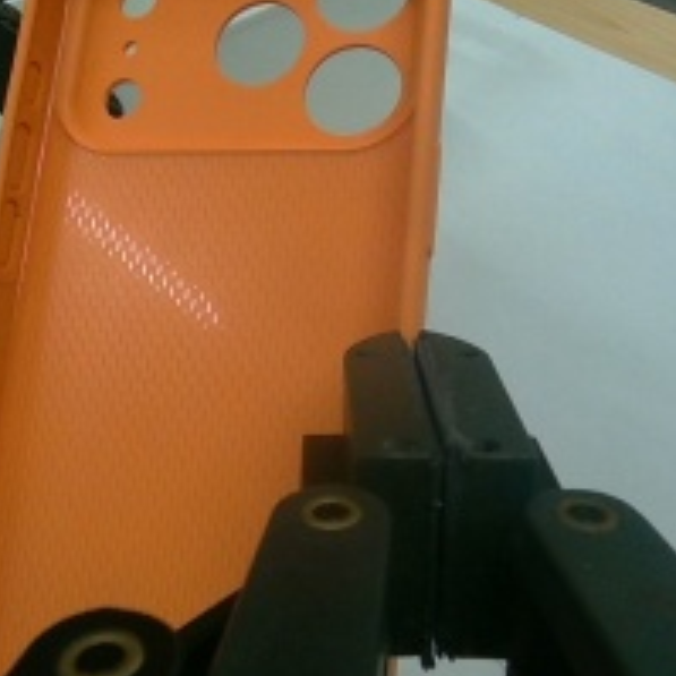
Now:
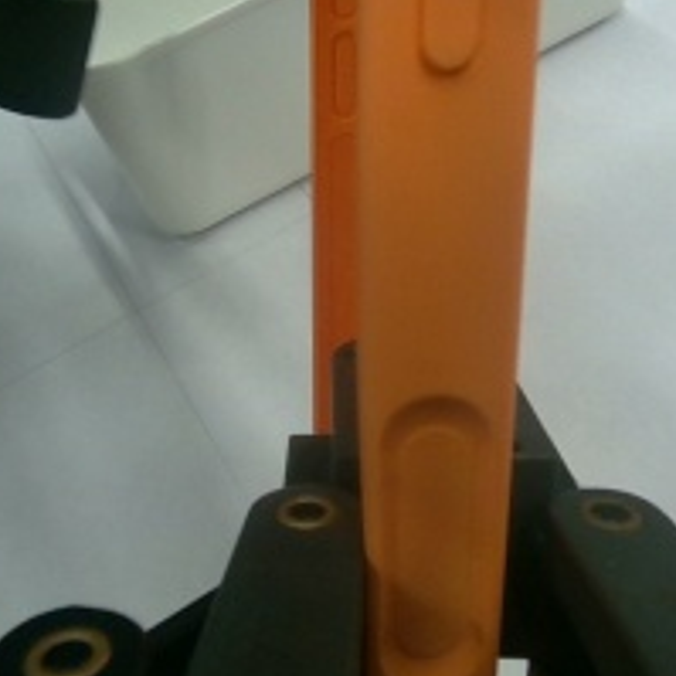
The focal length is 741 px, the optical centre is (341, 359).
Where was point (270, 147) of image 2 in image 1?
hidden
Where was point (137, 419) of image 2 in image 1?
out of view
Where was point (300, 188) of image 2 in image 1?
hidden
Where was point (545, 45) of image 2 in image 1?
hidden
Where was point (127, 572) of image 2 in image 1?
out of view
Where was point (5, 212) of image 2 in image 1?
out of view
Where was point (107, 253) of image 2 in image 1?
out of view
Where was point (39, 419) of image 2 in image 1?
out of view
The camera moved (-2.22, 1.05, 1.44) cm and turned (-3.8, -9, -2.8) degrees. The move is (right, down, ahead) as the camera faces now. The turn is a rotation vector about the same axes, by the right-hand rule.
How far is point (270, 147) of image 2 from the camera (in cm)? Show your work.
Same point in image 1: hidden, so can't triangulate
Estimated depth ≈ 31.7 cm
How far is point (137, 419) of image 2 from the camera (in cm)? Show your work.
Same point in image 1: out of view, so can't triangulate
Estimated depth ≈ 28.3 cm
